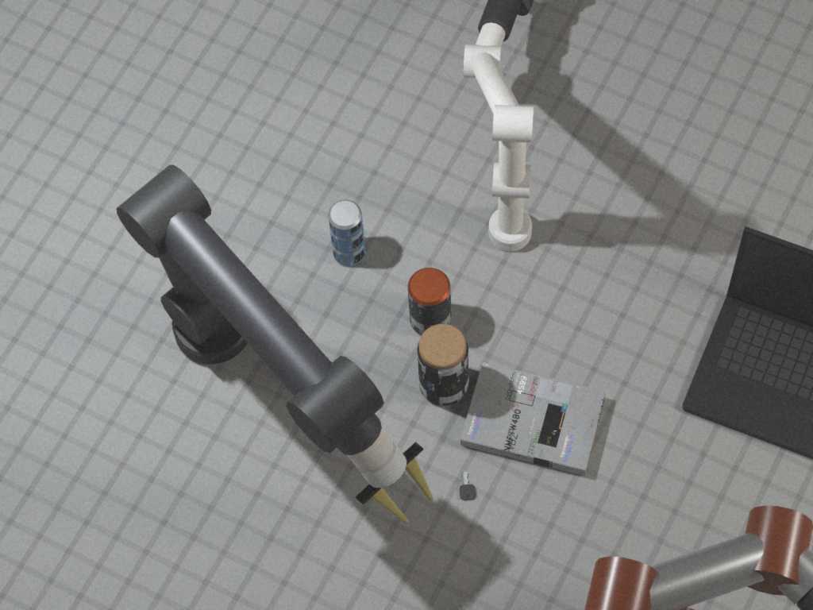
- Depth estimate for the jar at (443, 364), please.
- It's about 3.18m away.
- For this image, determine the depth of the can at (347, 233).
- I'd estimate 3.32m.
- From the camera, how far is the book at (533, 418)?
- 3.28m from the camera.
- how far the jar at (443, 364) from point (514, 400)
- About 0.16m, straight-line.
